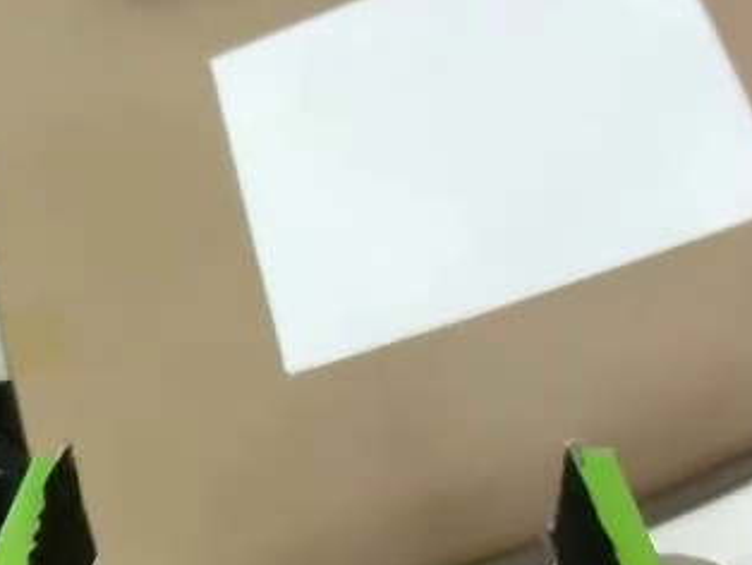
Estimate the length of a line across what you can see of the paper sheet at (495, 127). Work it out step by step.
Actual size ≈ 29.7 cm
Opposite edges: (247, 215), (722, 48)
Size in the image = √((722 − 247)² + (215 − 48)²) = 504 px
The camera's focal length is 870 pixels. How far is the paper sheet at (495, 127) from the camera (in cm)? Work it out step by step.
Depth = focal length × actual size ÷ size in the image = 870 × 29.7 ÷ 504 = 51.3 cm
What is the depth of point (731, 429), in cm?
40.0
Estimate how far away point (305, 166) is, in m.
0.513
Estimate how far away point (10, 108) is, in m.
0.597
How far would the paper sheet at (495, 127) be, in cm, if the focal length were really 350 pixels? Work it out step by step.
Depth = focal length × actual size ÷ size in the image = 350 × 29.7 ÷ 504 = 20.6 cm
